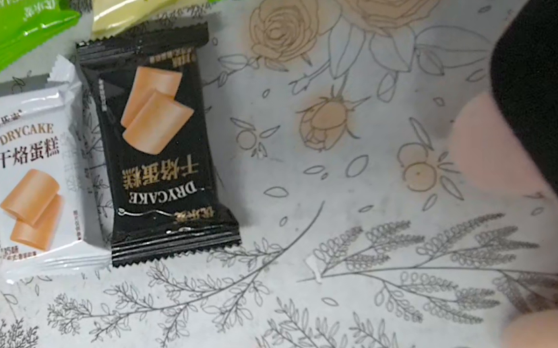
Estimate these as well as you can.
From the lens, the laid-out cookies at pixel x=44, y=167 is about 17.5cm away.
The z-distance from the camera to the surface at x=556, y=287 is 19.0cm.
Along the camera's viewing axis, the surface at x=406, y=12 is 19.5cm out.
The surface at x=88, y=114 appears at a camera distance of 19.2cm.
